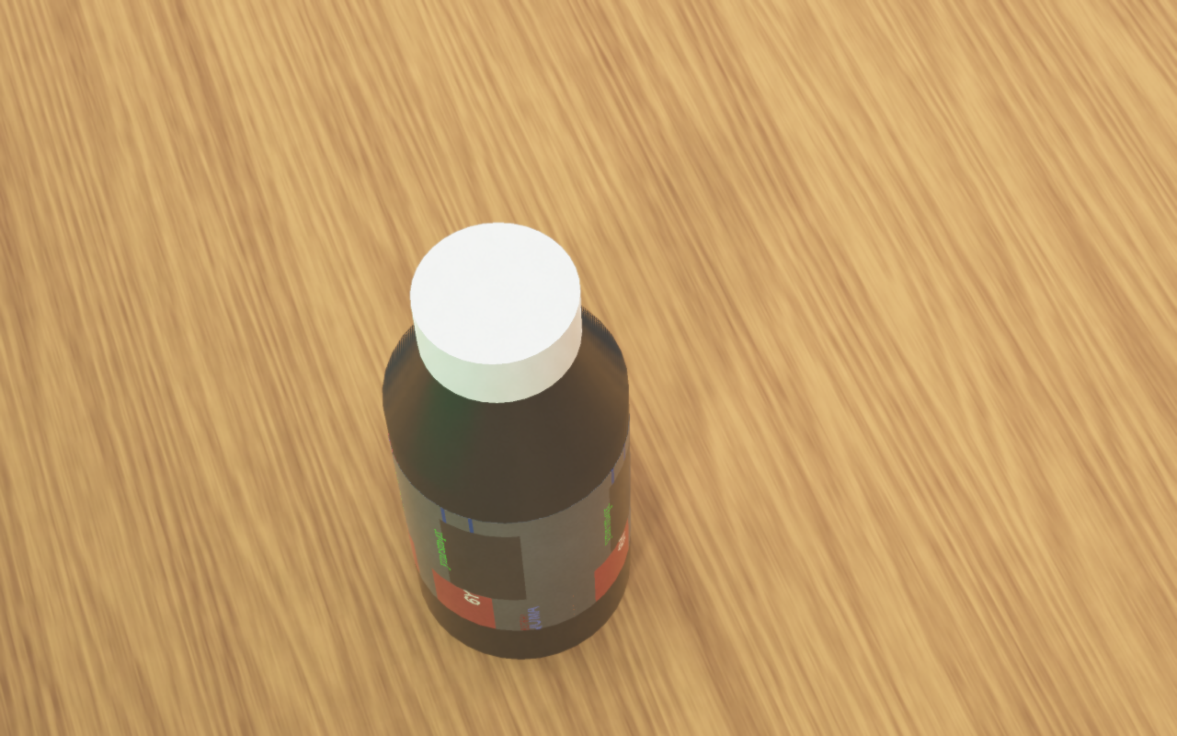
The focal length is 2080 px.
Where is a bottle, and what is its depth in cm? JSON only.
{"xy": [511, 445], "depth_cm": 37.7}
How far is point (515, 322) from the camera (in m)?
0.36
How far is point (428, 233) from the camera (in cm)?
50.5
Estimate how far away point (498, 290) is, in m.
0.37
